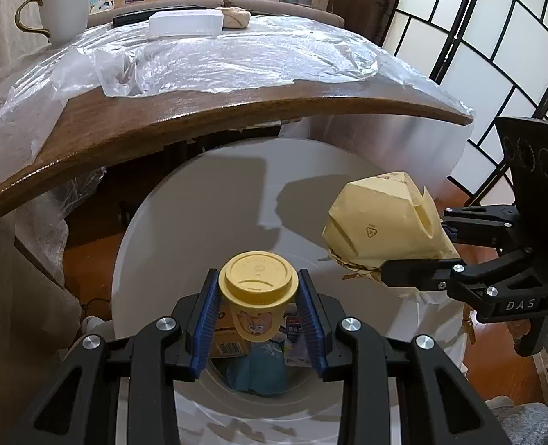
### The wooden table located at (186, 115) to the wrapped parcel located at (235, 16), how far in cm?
Around 22.8 centimeters, point to point.

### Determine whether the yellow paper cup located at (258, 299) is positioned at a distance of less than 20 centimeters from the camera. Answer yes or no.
Yes

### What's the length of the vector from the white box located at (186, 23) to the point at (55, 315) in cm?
About 57.1 centimeters.

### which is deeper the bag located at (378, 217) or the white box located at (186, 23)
The white box is more distant.

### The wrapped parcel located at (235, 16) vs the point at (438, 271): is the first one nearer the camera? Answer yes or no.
No

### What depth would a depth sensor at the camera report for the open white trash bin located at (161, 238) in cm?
Its depth is about 15.7 centimeters.

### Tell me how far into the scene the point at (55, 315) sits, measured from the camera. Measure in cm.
Estimated at 35.1 centimeters.

